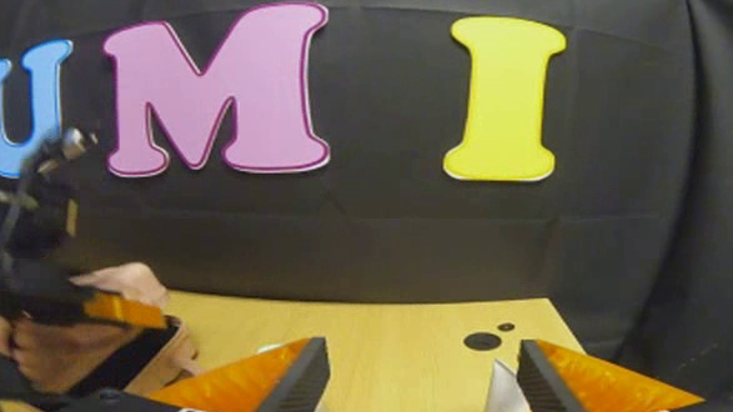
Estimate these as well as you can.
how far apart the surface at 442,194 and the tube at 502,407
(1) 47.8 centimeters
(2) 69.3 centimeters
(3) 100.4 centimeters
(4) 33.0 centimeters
(4)
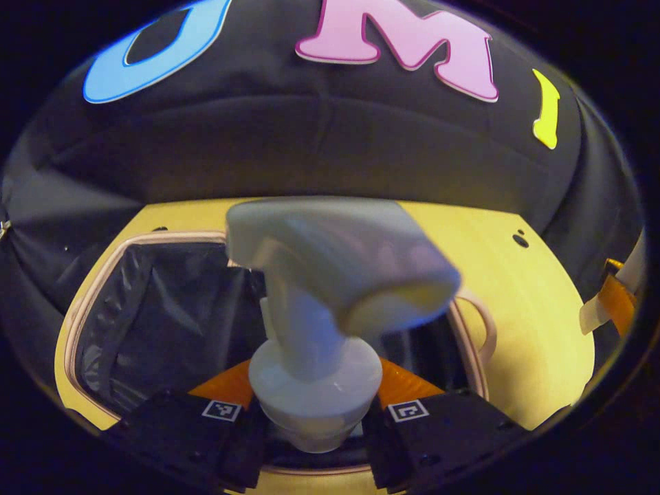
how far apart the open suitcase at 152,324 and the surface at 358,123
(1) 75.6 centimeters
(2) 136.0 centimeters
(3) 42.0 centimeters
(3)
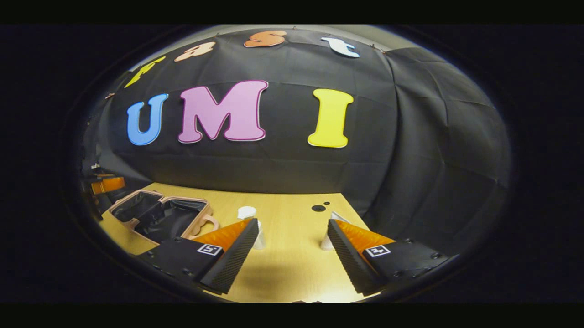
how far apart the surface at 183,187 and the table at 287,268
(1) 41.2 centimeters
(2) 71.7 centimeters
(2)
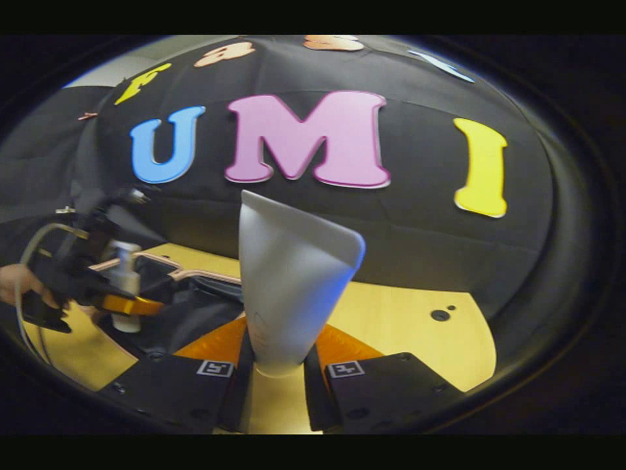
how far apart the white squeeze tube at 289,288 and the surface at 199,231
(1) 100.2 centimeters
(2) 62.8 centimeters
(2)
